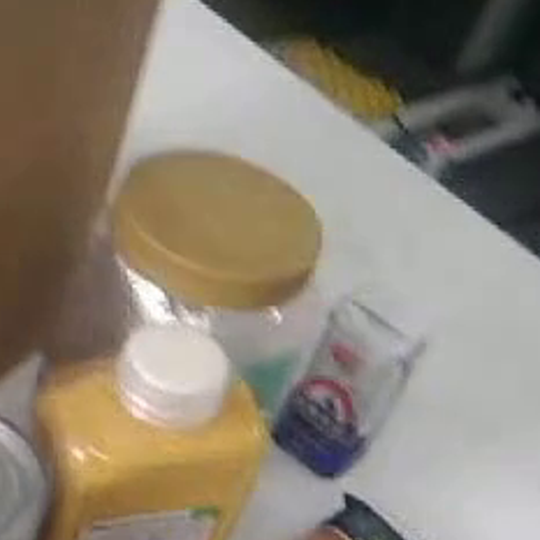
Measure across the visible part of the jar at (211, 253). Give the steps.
Actual size ≈ 11.3 cm
Edges: (119, 187), (318, 330)
Size in the image = sqrt((318 - 119)^2 + (330 - 187)^2) = 245 px
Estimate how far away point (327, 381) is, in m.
0.590
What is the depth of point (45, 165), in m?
0.504
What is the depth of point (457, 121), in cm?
251.1
